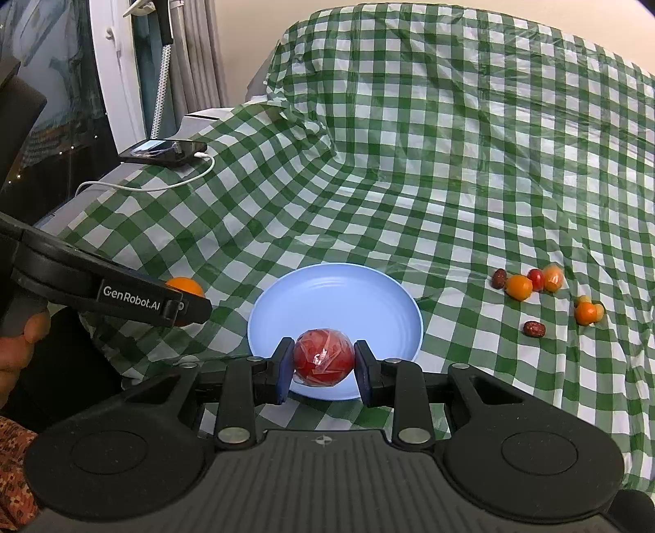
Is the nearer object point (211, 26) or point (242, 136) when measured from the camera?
point (242, 136)

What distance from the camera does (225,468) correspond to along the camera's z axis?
45mm

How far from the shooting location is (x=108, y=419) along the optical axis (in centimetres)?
5.1

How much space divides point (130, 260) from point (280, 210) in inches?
11.34

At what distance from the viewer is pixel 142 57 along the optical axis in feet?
2.22

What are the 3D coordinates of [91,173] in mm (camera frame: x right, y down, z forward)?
(-1215, -519, 1176)

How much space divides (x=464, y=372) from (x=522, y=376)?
28.8cm

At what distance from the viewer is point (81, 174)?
1.15 meters

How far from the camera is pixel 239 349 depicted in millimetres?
334

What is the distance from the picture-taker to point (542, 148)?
490 millimetres

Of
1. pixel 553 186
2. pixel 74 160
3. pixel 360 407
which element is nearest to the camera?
pixel 360 407

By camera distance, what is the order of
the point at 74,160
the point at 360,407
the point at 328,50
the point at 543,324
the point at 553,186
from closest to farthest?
the point at 360,407
the point at 543,324
the point at 553,186
the point at 328,50
the point at 74,160

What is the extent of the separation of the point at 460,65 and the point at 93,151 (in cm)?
166.9

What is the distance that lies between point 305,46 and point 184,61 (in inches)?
15.47

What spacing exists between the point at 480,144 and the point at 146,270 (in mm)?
655

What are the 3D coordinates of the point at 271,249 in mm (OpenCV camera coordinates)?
(-86, -38, 476)

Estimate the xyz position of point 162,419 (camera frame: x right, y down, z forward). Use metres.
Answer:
(-0.037, 0.033, 0.056)

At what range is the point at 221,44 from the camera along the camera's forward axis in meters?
0.86

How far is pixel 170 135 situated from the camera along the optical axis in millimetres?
823

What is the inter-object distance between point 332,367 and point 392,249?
0.37 meters

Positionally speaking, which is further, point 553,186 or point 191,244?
point 553,186

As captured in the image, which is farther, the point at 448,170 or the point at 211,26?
the point at 211,26

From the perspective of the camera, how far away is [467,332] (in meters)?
0.35
